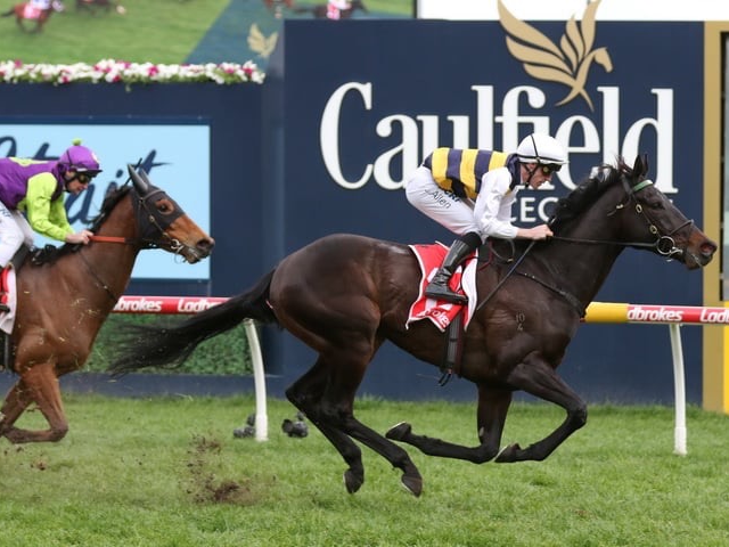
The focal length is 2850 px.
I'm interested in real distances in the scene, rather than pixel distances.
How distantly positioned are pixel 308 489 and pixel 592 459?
2.75 meters

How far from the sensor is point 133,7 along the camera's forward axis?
67.6m

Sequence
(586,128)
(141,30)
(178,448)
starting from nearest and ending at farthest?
(178,448) < (586,128) < (141,30)

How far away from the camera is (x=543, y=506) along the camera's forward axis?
42.2 ft

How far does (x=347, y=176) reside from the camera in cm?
2127

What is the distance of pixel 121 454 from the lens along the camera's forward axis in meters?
15.9

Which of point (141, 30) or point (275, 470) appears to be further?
point (141, 30)

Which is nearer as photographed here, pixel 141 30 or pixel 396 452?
pixel 396 452

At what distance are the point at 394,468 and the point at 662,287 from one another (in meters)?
7.60

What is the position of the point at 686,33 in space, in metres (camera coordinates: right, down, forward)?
(2.38, -1.78, 21.14)

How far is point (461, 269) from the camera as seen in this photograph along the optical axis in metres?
13.0

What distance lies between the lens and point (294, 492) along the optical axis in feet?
44.0

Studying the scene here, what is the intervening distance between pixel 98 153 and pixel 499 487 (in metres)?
8.87

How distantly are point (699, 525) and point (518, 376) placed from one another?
45.0 inches

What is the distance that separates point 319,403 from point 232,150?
9208 mm

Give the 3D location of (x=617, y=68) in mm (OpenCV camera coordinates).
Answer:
(1879, -1516, 21165)

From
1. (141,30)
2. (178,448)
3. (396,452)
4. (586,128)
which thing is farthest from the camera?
(141,30)

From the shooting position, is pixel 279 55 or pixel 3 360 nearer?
pixel 3 360

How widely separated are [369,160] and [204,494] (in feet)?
27.4

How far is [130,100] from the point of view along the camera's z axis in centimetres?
2245

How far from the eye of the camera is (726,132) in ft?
69.5

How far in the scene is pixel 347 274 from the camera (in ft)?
43.0

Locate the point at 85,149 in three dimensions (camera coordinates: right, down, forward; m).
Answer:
(-1.37, -0.61, 14.06)
